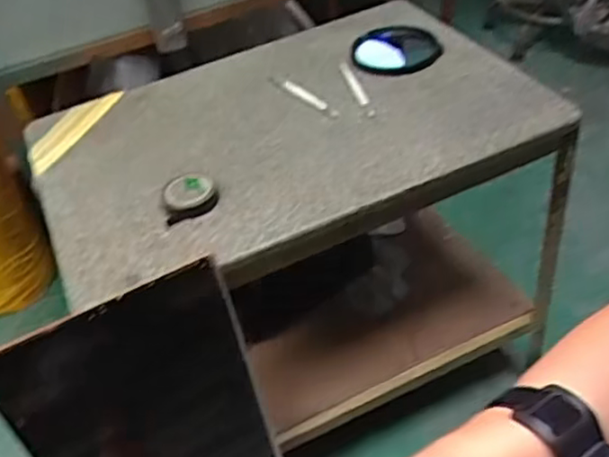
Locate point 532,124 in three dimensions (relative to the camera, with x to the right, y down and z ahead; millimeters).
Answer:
(269, -123, 792)

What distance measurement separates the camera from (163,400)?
761 mm

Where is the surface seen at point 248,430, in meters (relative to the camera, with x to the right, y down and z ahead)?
(-0.068, 0.247, 0.816)

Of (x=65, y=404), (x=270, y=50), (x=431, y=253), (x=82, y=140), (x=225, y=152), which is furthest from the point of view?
(x=431, y=253)

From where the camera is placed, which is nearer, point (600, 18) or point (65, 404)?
point (65, 404)

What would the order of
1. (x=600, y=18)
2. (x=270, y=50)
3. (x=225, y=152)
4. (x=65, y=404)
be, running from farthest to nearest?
(x=600, y=18) → (x=270, y=50) → (x=225, y=152) → (x=65, y=404)

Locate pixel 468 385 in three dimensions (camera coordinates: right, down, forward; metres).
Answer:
(0.270, 0.259, 1.107)

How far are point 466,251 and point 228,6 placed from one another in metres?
0.59

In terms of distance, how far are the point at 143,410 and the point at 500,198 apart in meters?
0.82

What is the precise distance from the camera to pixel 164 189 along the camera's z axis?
756mm

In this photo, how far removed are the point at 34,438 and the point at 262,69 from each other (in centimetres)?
55.8

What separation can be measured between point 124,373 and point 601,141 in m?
1.42

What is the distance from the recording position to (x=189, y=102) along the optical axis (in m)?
0.89

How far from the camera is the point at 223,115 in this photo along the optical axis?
2.862ft

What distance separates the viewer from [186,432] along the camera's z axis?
0.78 metres

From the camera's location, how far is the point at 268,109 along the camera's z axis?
879mm

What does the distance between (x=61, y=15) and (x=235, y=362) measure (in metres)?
0.57

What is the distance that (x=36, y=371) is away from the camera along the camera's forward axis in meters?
0.65

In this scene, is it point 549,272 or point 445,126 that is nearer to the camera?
point 445,126

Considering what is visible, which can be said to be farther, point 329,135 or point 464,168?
point 329,135

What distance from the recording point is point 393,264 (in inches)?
44.99

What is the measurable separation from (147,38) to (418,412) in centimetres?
70.1

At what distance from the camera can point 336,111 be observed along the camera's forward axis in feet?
2.82
